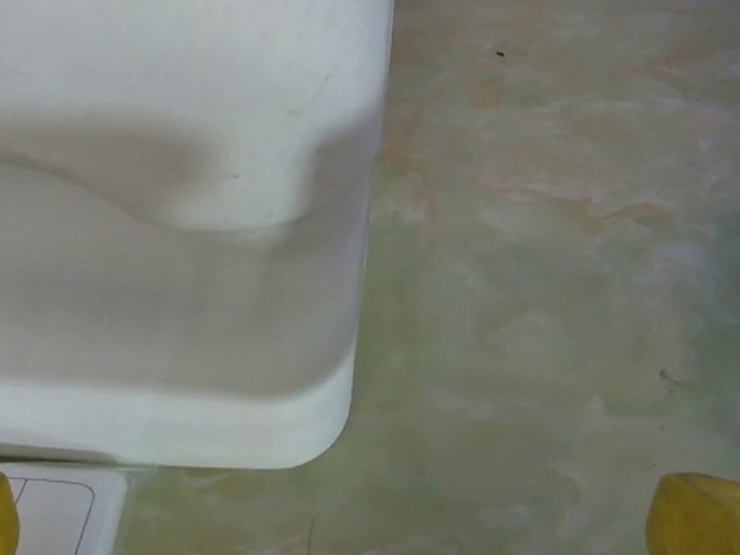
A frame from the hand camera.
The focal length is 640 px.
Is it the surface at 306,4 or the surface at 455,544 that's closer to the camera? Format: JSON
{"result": "surface at 306,4"}
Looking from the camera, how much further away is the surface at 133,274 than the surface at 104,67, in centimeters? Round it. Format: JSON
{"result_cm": 3}
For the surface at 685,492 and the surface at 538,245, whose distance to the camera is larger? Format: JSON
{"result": "surface at 538,245"}
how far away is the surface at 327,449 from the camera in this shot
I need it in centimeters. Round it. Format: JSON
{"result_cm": 18}
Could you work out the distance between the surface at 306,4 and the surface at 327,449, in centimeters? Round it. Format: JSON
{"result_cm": 14}
